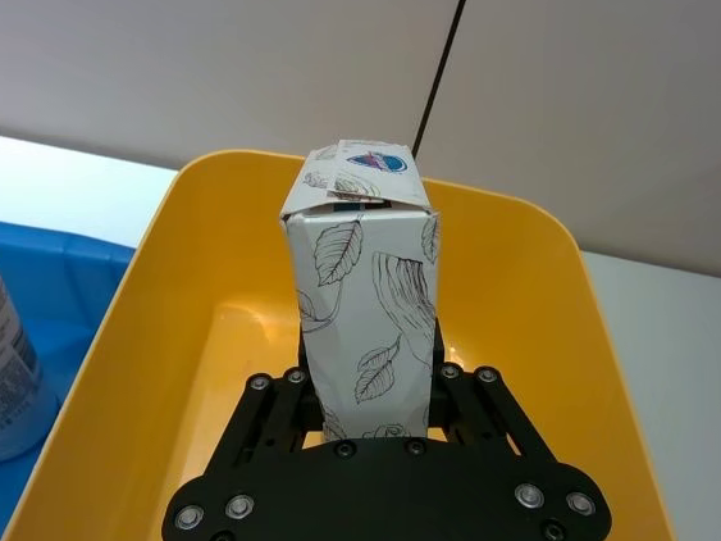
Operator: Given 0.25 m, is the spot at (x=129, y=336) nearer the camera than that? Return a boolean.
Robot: True
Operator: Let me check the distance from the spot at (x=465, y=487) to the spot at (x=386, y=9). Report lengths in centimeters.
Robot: 28.8 cm
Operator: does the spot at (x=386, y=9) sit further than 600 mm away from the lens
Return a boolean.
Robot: False
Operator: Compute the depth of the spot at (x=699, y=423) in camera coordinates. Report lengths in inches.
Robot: 13.3 in
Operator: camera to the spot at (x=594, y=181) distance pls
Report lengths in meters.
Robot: 0.398 m
